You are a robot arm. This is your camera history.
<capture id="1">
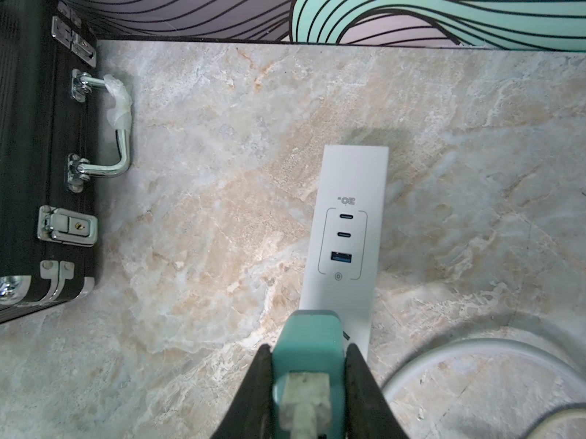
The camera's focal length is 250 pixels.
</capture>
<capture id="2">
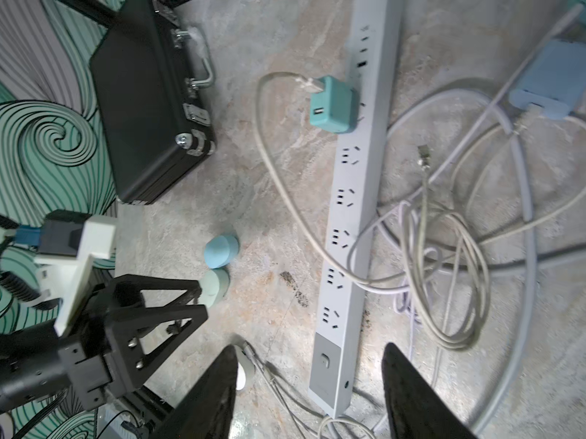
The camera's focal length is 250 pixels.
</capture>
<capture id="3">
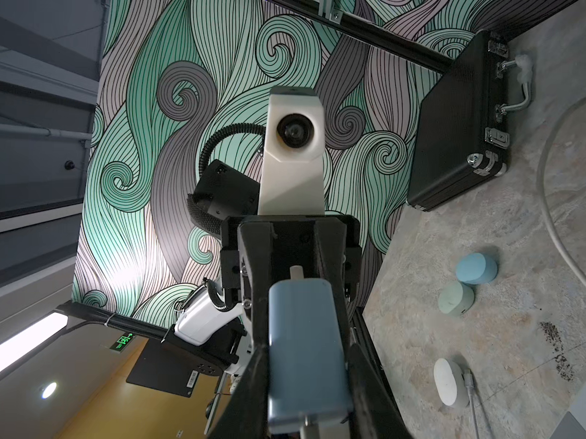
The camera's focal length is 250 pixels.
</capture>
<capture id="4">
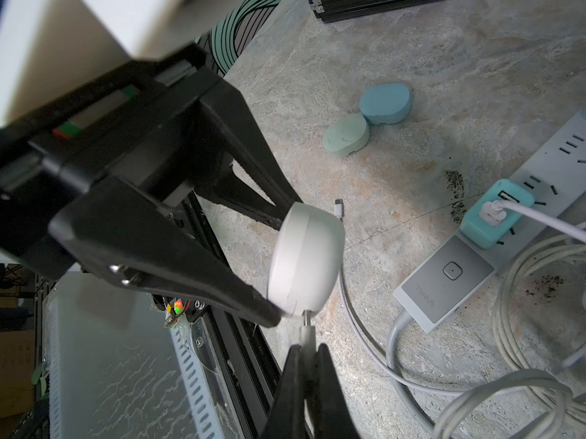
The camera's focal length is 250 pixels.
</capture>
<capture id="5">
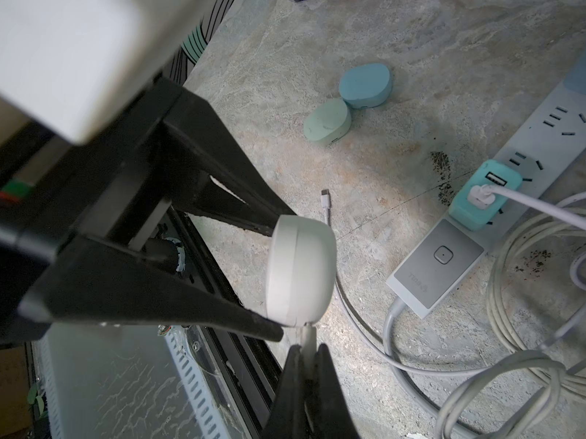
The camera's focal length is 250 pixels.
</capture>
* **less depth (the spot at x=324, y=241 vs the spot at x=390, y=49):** spot at x=324, y=241
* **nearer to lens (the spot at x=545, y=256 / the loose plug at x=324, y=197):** spot at x=545, y=256
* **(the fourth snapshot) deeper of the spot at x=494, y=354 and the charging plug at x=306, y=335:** spot at x=494, y=354
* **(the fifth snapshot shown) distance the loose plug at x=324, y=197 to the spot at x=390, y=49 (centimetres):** 19
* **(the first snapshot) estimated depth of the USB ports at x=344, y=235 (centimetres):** 15
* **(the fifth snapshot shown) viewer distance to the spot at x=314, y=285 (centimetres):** 9
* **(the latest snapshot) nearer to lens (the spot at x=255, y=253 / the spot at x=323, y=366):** spot at x=323, y=366
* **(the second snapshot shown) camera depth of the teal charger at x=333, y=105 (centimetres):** 23
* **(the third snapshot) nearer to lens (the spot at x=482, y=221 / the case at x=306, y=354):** case at x=306, y=354
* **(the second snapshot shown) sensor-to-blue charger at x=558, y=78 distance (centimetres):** 19
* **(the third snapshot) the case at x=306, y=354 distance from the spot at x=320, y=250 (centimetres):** 7
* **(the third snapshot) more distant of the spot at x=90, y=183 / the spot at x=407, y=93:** spot at x=90, y=183
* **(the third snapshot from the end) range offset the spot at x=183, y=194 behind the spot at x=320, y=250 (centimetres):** 66
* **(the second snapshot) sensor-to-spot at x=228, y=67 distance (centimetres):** 40
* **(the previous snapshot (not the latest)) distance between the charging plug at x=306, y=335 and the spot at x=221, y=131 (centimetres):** 9
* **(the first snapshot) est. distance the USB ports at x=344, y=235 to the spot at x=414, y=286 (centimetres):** 6
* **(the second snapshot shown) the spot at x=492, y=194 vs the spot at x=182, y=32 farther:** spot at x=182, y=32
